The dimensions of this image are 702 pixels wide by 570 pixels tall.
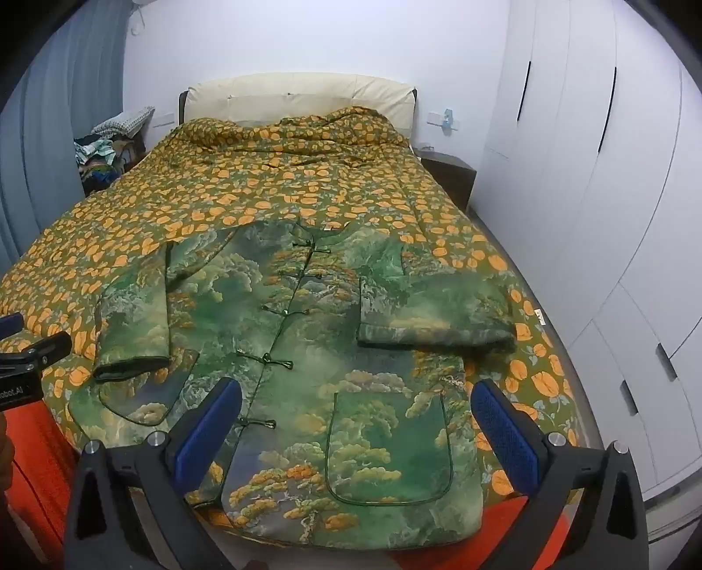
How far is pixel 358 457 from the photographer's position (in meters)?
0.24

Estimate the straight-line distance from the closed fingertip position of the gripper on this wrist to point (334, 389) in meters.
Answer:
0.20

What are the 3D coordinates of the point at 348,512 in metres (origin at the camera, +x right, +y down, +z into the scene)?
(-0.006, 0.204, 0.198)

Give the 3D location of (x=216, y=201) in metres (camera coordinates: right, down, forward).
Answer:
(-0.442, -0.314, 0.740)

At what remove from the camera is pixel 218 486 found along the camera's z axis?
0.20 m

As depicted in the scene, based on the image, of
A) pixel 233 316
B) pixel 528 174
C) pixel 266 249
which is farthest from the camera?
pixel 528 174

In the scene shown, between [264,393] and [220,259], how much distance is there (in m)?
0.26

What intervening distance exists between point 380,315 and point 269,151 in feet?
3.94

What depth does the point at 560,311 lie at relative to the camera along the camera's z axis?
100.5 centimetres

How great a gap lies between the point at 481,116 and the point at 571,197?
1112mm

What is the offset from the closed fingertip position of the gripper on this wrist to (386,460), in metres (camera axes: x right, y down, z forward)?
(0.032, 0.132, 0.115)

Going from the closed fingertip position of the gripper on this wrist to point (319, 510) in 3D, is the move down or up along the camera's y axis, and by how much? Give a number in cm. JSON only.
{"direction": "down", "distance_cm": 16.6}

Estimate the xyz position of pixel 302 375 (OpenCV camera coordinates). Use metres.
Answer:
(-0.065, 0.095, 0.323)

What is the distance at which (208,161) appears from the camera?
1.05 m

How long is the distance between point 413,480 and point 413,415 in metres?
0.08

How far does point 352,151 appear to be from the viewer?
1.25 metres

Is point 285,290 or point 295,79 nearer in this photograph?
point 285,290

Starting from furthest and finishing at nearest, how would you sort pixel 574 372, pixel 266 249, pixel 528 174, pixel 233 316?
pixel 528 174
pixel 574 372
pixel 266 249
pixel 233 316

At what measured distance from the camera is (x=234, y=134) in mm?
1137

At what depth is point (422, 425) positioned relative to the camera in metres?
0.28

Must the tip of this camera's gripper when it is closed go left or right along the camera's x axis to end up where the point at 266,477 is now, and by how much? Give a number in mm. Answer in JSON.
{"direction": "left", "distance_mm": 90}

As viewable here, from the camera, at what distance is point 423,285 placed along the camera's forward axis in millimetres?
466

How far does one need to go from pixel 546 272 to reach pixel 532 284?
0.12 meters

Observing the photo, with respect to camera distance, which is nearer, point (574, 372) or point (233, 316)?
point (233, 316)

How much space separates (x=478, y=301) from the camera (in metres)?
0.44

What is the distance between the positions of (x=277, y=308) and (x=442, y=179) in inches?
64.05

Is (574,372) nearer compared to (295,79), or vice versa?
(574,372)
